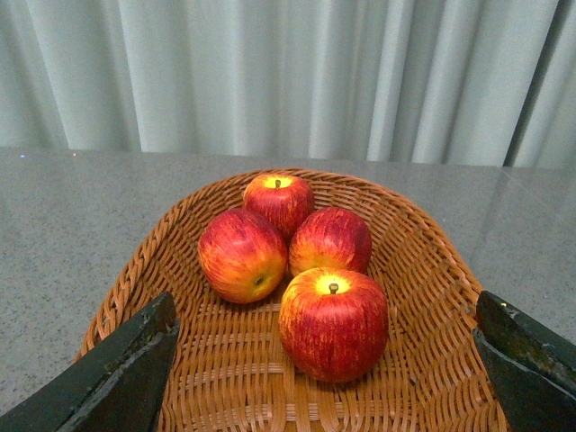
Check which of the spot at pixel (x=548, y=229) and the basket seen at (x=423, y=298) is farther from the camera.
the spot at pixel (x=548, y=229)
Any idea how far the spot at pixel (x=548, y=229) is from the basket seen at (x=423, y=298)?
278mm
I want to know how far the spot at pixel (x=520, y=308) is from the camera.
316mm
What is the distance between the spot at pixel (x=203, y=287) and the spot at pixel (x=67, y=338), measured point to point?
108mm
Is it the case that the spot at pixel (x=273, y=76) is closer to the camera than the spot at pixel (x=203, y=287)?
no
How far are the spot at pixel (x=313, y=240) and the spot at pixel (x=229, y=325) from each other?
92mm
